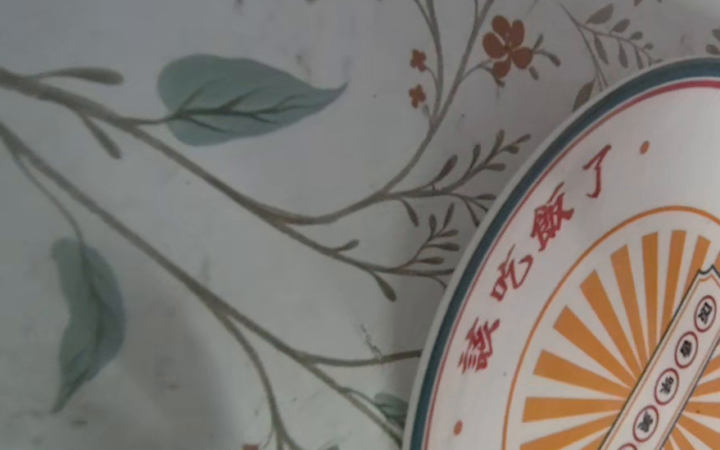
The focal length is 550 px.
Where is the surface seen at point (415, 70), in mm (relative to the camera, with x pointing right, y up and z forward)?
(13, 30, 120)

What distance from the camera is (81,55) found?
0.102 meters

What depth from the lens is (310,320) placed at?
11.9cm

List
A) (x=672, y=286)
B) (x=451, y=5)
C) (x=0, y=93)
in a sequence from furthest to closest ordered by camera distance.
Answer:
1. (x=672, y=286)
2. (x=451, y=5)
3. (x=0, y=93)

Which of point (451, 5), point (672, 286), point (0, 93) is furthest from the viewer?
point (672, 286)

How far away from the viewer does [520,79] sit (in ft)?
0.423

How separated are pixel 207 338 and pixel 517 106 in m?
0.083

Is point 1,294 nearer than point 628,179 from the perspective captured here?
Yes

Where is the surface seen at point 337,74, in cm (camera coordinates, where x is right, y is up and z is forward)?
(-0.3, 2.7, 11.5)

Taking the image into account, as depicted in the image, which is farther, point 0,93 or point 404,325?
point 404,325

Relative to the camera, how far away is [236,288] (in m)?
0.113

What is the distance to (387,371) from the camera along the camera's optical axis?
0.415 feet

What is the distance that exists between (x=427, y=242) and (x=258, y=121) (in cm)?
4.3

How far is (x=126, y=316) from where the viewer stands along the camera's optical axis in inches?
4.25

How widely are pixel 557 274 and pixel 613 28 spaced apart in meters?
0.062

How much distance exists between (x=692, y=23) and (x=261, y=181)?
12.7cm

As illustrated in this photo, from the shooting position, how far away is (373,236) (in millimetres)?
121

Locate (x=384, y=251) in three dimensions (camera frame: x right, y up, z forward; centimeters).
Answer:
(0.6, -0.6, 12.3)

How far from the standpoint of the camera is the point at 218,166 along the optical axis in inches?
4.33

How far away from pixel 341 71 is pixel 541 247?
0.058 metres

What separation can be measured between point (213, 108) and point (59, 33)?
0.023 metres

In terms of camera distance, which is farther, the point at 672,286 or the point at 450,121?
the point at 672,286

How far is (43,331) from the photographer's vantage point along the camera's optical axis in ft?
0.342
